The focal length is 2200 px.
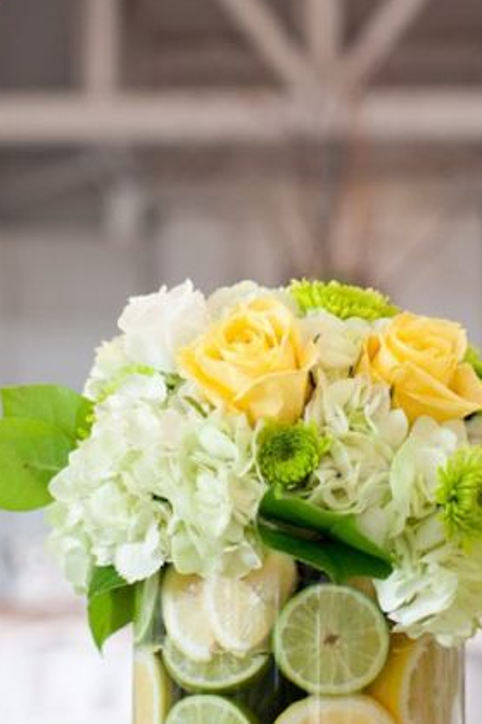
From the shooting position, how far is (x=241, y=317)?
1.29 metres

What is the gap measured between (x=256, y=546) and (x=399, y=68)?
10.6 metres

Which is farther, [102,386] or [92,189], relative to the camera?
[92,189]

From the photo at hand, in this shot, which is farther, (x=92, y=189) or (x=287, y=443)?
(x=92, y=189)

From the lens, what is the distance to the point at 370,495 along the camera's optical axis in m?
1.24

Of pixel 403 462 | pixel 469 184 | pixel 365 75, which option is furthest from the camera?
pixel 469 184

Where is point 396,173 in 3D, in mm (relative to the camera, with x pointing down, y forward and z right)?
(-1018, 11882, 841)

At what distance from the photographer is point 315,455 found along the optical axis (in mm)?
1246

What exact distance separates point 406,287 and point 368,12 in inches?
59.0

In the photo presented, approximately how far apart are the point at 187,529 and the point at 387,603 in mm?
120

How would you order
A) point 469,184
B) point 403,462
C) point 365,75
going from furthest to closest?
point 469,184
point 365,75
point 403,462

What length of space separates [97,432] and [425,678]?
9.4 inches

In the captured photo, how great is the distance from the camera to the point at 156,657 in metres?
1.31

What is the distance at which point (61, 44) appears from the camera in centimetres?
1206

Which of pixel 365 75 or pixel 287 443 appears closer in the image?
pixel 287 443

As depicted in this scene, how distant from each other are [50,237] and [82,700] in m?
9.56

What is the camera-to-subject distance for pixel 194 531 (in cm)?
125

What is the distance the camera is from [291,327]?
1.28 meters

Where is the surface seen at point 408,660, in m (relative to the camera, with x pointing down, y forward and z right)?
(0.17, 1.27, 0.10)

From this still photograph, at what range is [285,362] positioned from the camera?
1270mm

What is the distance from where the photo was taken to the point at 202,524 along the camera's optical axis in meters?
1.24

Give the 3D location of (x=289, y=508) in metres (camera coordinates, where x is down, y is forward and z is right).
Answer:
(0.08, 1.24, 0.03)

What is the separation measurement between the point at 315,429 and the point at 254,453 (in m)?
0.04
